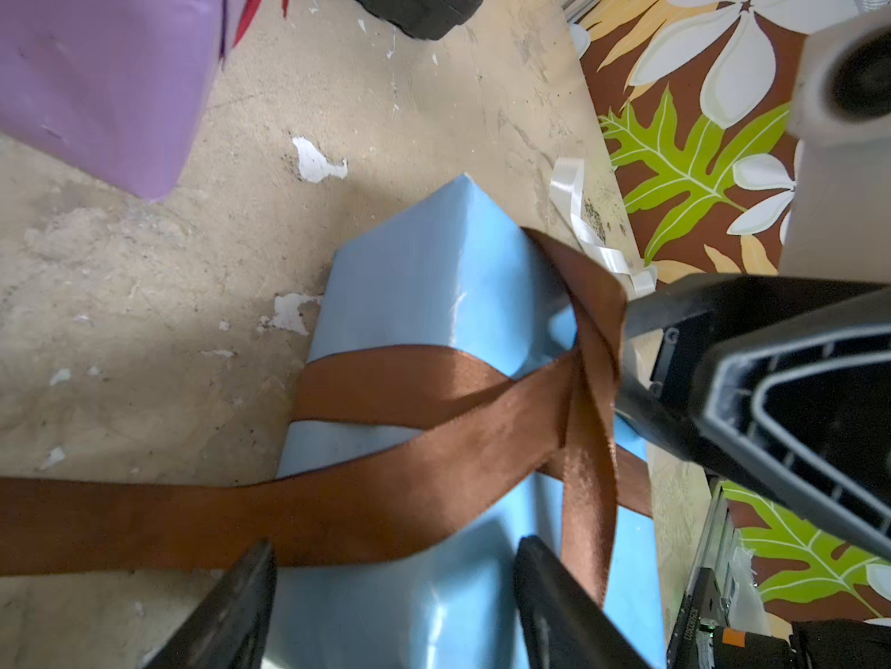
1. In a straight line, how far is the brown ribbon at (x=25, y=526) from the fingertips?
9 centimetres
